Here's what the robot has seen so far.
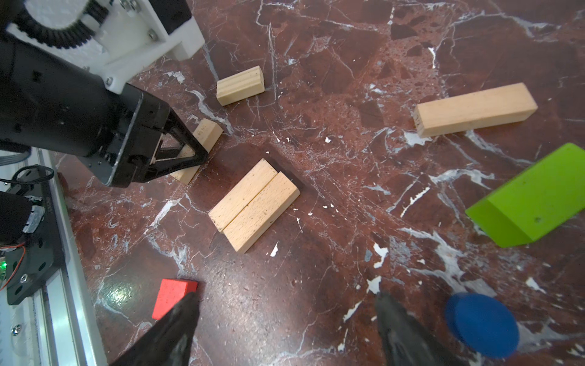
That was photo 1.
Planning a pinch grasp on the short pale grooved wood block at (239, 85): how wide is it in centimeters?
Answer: 3.3
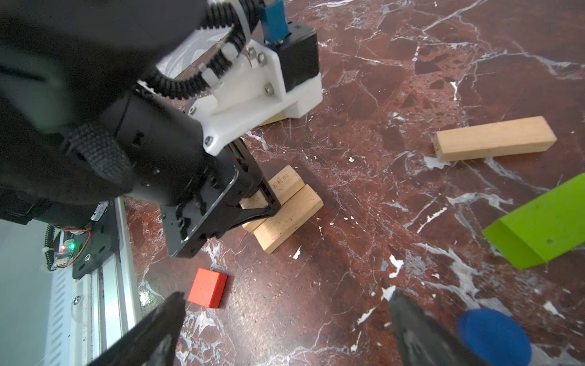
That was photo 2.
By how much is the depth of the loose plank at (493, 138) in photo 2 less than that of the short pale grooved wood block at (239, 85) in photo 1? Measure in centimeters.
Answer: 7.7
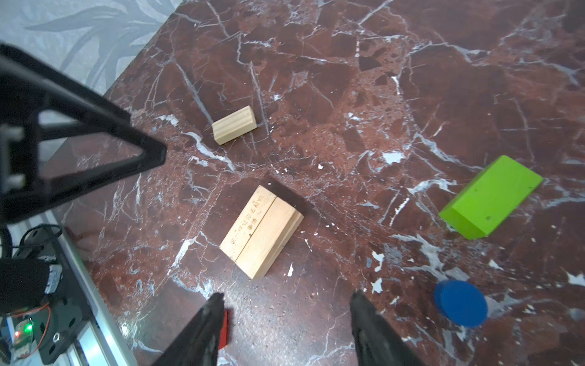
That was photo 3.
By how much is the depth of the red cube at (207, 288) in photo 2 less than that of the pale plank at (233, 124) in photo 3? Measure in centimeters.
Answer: 8.0
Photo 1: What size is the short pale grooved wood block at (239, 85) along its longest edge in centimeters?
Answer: 6.4
